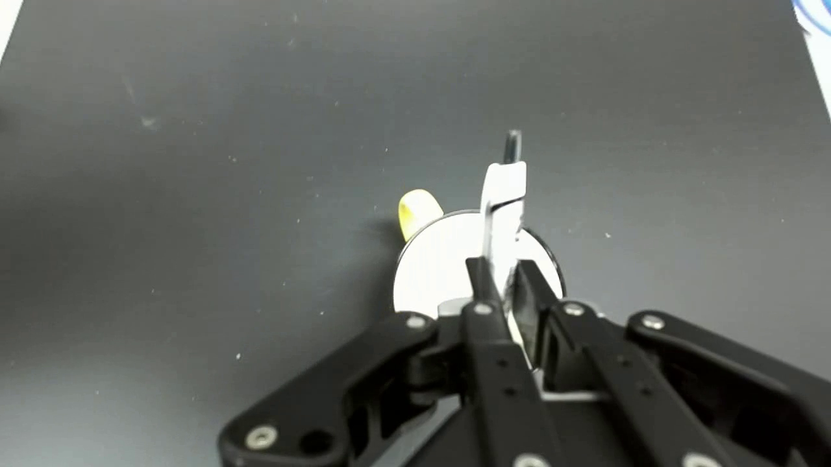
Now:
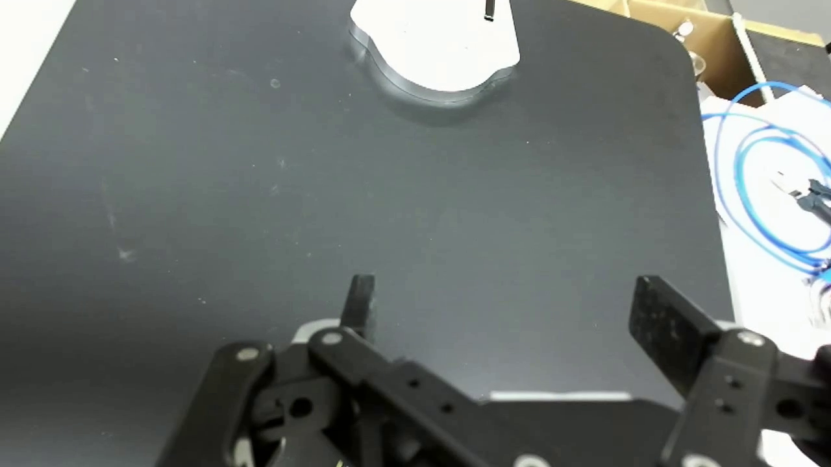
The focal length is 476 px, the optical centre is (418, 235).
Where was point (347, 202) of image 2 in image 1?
[370, 49]
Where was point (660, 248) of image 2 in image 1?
[733, 57]
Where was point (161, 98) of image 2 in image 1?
out of view
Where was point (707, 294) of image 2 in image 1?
[796, 100]
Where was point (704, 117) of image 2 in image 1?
out of view
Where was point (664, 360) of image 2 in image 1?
on the gripper
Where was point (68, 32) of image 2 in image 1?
out of view
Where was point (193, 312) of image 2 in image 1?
[225, 171]
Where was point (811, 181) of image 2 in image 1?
out of view
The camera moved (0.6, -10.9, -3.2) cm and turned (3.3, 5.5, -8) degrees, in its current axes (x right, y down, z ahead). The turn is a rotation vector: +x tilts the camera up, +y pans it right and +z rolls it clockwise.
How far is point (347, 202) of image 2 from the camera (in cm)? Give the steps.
Match in image 1: (370, 49)
Lens distortion: small
Without the rotation = (370, 49) rotated by (-3.3, -5.5, 8) degrees = (349, 70)
Parallax in y = 70 - 202 = -132 px
Pixels from centre = 70 - 235 = -165 px
Depth = (focal length * move down - pixels from centre * move ahead) / parallax = (476 * (-10.9) - (-165) * (-3.2)) / (-132) = (-5188.4 - 528) / (-132) = -5716.4 / (-132) = 43.3 cm
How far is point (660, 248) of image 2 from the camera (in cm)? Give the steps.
Match in image 1: (733, 57)
Lens distortion: small
Without the rotation = (733, 57) rotated by (-3.3, -5.5, 8) degrees = (685, 136)
Parallax in y = 136 - 248 = -112 px
Pixels from centre = 136 - 235 = -99 px
Depth = (focal length * move down - pixels from centre * move ahead) / parallax = (476 * (-10.9) - (-99) * (-3.2)) / (-112) = (-5188.4 - 316.8) / (-112) = -5505.2 / (-112) = 49.2 cm
